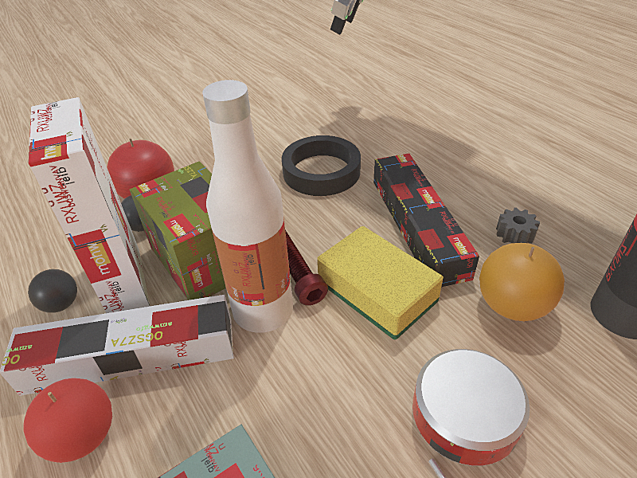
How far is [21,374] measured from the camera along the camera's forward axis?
412 millimetres

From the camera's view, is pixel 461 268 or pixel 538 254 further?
pixel 461 268

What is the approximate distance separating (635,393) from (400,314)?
0.202 meters

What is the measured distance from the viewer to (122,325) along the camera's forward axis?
17.15 inches

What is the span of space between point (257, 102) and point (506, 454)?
61.8cm

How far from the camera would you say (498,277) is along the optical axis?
44.1 centimetres

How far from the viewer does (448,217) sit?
0.526 metres

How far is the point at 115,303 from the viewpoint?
1.566ft

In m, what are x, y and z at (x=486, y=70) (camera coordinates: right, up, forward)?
(0.286, 0.288, 0.853)

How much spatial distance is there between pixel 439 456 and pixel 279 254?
201 mm

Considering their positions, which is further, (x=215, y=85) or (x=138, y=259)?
(x=138, y=259)

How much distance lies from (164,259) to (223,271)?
111mm

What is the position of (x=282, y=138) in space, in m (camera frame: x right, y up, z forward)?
(-0.052, 0.145, 0.719)

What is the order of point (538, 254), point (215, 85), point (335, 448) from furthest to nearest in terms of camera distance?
1. point (538, 254)
2. point (335, 448)
3. point (215, 85)

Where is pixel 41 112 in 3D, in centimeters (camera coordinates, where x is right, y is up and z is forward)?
(-23.0, 10.5, 41.4)

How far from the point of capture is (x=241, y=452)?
35.4cm

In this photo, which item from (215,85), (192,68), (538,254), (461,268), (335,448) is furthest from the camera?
(192,68)

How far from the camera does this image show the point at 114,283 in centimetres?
46.1

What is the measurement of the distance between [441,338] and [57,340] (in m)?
0.338

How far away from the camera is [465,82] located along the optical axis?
82.4 centimetres

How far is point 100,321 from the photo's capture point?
17.30 inches

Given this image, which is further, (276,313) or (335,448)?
(276,313)

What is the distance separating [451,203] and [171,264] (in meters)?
0.331
